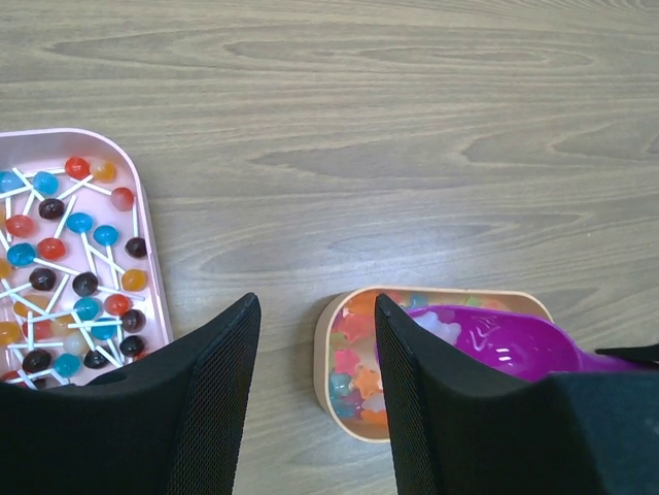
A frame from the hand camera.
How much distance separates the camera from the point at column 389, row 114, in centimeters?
35.0 centimeters.
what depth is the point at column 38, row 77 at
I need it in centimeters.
The point at column 38, row 77 sits about 27.3 centimeters away.
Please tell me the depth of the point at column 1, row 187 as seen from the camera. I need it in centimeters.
Roughly 24.5 centimeters from the viewpoint.
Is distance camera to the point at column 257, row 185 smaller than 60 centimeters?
Yes.
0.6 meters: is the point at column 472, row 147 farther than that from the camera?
No.
